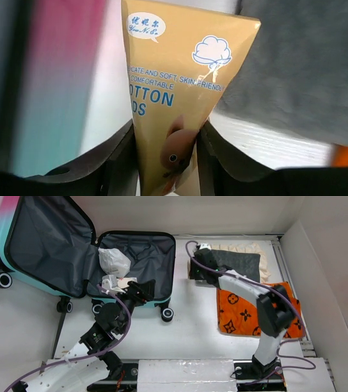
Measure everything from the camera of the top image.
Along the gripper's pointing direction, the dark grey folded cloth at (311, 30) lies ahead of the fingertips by 0.07 metres.
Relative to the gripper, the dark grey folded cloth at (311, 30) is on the right.
